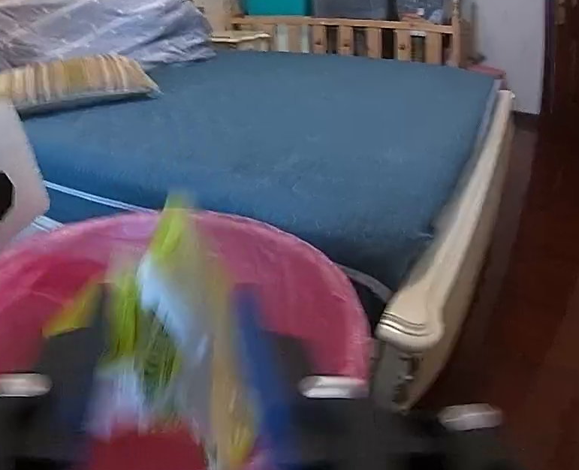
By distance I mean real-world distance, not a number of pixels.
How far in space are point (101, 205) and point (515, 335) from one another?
1.252 m

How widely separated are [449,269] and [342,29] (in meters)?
2.633

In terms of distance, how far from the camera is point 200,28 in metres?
2.098

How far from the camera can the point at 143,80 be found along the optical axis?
1.298m

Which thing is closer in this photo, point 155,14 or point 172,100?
point 172,100

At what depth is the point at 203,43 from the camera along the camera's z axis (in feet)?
6.978

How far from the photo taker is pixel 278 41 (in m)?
3.235

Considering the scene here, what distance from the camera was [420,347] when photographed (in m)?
0.579

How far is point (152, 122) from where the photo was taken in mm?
1079

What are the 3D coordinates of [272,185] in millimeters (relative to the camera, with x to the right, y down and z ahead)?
(-28, -80, 755)

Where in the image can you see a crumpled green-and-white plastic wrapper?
(178, 329)

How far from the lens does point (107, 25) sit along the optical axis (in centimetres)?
165.2

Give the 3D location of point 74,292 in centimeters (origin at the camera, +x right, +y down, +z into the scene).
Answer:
(-14.6, 4.2, 29.4)

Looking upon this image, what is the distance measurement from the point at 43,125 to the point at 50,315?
3.349ft

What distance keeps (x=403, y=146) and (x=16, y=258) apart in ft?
2.691

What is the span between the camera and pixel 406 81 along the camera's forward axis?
5.038ft

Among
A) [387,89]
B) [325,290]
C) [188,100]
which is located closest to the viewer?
[325,290]

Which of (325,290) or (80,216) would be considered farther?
(80,216)
